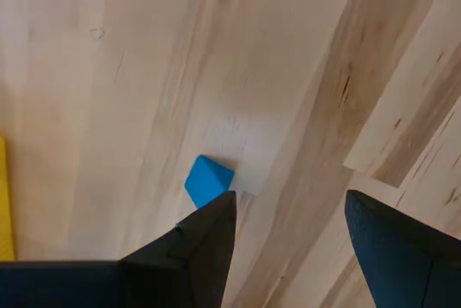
Determine if the small blue cube at (x=208, y=180) is positioned left of the end effector.
a) Yes
b) No
Answer: a
fingertips to the small blue cube at (x=208, y=180), forward component along the gripper's pointing direction only?
a) 4 cm
b) 7 cm
Answer: b
